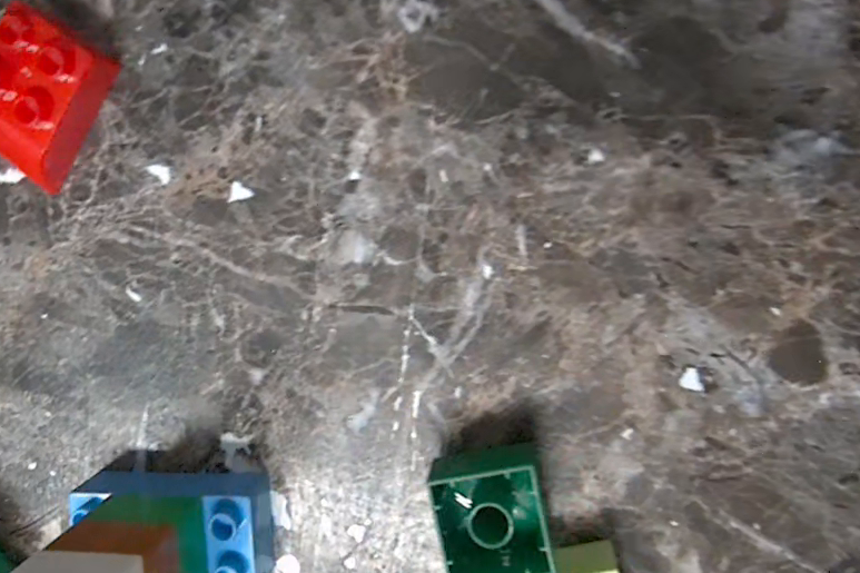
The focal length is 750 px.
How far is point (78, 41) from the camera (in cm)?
23.7
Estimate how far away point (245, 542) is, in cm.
23.8
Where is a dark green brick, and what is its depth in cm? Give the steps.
Location: (482, 486)
Edge pixels: (438, 527), (543, 509)
Apparent span = sqrt((543 - 438)^2 + (527 - 509)^2) = 107 px
True span ≈ 3.1 cm
Depth = focal length * true span / apparent span = 750 * 3.1 / 107 = 21.7 cm
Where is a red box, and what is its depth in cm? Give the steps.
Location: (37, 92)
Edge pixels: (4, 157), (67, 29)
Apparent span = sqrt((67 - 4)^2 + (157 - 29)^2) = 143 px
True span ≈ 4.4 cm
Depth = focal length * true span / apparent span = 750 * 4.4 / 143 = 23.1 cm
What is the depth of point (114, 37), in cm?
24.6
